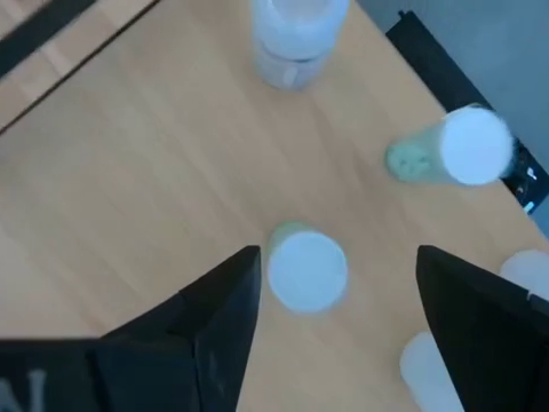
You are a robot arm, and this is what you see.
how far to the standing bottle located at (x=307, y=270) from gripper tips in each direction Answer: left: 8 mm, down: 6 mm, forward: 8 mm
